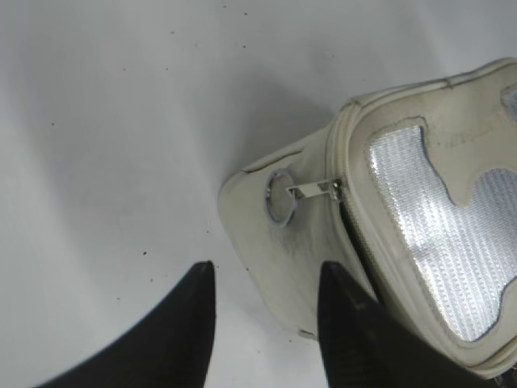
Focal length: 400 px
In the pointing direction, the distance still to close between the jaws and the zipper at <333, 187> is 0.056 metres.
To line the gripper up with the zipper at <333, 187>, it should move 0.028 metres right and 0.013 metres up.
